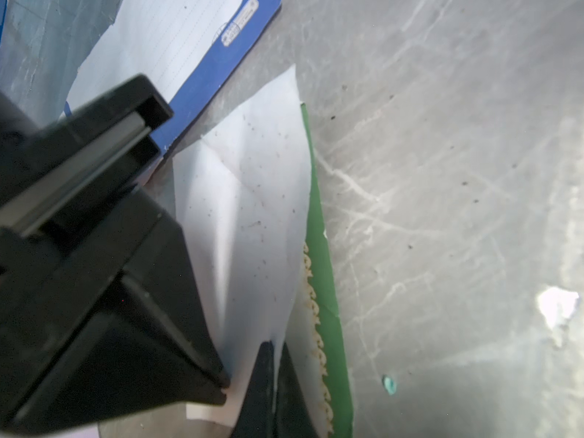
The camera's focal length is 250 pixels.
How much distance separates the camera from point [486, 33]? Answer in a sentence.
It's about 3.1 inches away.
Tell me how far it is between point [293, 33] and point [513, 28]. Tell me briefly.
Roughly 3.0 inches in a straight line.
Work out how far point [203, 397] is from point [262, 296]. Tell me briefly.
1.5 inches or so.
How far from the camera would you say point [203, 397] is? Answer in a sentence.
Point [203, 397] sits about 3.4 inches away.
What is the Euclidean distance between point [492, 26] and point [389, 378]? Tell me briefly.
Estimated: 4.2 inches.
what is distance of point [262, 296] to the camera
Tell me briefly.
Roughly 4.0 inches from the viewpoint.
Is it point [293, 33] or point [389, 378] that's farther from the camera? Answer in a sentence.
Point [293, 33], it's more distant.
